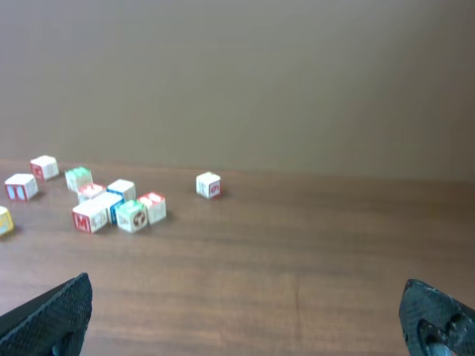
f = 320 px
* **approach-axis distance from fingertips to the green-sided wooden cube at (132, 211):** 29.9 centimeters.
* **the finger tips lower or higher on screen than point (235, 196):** Lower.
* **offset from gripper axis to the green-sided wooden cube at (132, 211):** 15.5 centimeters left, 14.9 centimeters down.
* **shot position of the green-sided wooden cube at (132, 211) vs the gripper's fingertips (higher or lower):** Higher.
